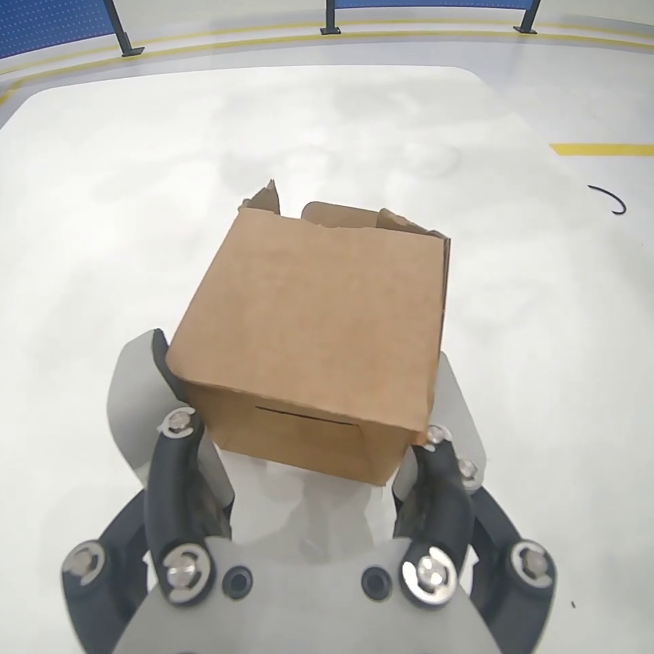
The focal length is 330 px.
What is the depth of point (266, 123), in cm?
33.2
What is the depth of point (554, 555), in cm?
13.6
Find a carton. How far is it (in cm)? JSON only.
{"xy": [319, 317], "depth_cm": 10.4}
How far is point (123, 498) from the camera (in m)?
0.148
